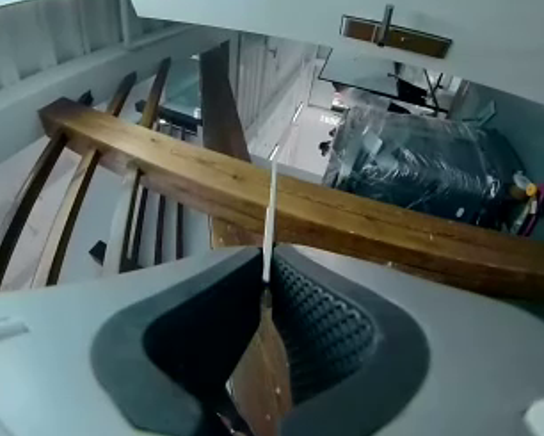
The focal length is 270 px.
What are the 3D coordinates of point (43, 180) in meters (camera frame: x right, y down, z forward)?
(-0.857, -0.077, 0.848)

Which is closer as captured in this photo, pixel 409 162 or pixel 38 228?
pixel 409 162

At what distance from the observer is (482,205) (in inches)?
45.01

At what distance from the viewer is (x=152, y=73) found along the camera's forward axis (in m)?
1.490

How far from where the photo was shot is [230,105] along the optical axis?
55.33 inches

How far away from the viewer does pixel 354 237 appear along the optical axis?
0.748 m

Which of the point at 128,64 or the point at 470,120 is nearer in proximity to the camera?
the point at 128,64

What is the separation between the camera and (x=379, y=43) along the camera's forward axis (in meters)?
0.611

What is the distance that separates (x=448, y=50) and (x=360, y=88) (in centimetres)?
218.7

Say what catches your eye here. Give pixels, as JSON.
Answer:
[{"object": "key", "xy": [264, 355]}]

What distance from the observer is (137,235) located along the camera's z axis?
2.374 meters

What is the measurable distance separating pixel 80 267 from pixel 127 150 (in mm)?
1719

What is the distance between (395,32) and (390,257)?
0.649 meters

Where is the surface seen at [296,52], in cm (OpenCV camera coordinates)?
(41.8, -273.2, 390.5)

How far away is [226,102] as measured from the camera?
4.714ft

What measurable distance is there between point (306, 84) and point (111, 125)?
3986 mm

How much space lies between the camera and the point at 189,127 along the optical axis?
3428mm

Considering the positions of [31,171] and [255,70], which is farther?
[255,70]
